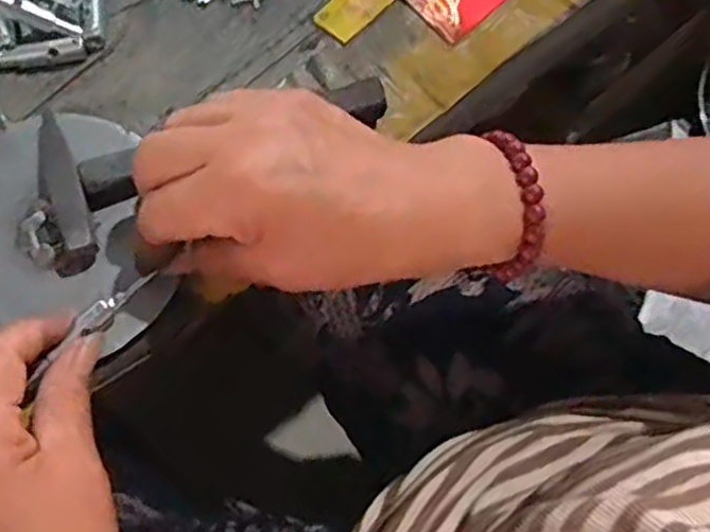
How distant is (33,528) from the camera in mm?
258

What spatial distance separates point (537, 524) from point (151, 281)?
0.20m

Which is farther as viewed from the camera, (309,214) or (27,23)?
(27,23)

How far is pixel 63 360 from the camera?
12.02 inches

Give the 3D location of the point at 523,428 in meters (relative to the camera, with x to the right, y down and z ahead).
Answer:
(0.095, 0.093, 0.438)

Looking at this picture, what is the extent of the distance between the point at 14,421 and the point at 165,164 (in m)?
0.12

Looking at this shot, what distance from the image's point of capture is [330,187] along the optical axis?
0.914ft

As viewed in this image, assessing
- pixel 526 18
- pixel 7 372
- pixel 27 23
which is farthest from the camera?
pixel 526 18

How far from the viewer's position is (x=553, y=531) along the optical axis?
310 mm

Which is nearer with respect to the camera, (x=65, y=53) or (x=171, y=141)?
(x=171, y=141)

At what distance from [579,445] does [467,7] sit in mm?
248

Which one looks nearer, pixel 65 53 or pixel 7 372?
pixel 7 372

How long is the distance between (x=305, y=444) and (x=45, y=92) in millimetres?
668

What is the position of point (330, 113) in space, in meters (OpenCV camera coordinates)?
(-0.011, -0.065, 0.306)

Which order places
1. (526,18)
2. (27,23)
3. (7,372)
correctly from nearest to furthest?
(7,372), (27,23), (526,18)

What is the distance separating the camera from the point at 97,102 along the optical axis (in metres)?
0.37

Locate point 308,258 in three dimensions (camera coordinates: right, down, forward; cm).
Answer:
(-1.9, -0.3, 29.0)

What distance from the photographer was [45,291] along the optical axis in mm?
328

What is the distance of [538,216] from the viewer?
29.7cm

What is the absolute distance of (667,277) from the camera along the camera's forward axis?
0.36 m

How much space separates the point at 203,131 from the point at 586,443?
27.0 centimetres

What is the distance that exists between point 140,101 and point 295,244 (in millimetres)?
145

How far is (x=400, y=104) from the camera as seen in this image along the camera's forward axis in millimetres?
390
